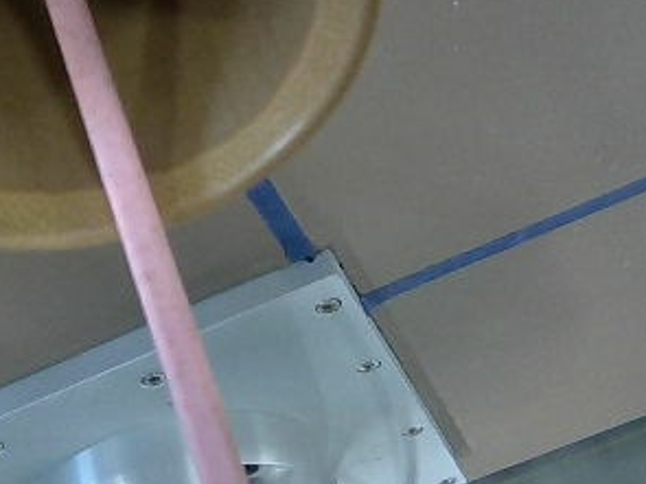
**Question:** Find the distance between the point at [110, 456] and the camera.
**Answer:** about 45.4 cm

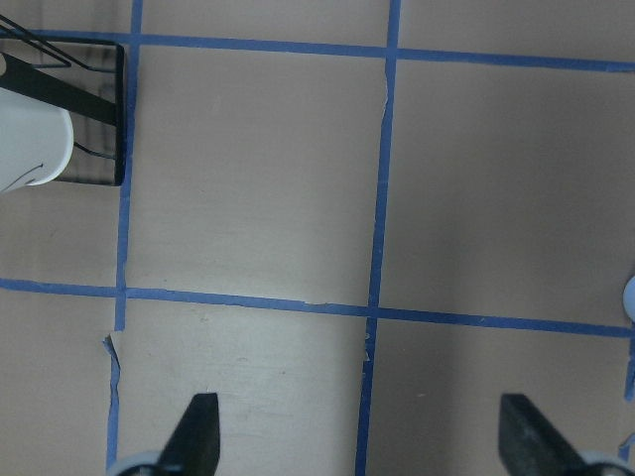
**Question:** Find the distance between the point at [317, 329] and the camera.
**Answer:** about 43.3 cm

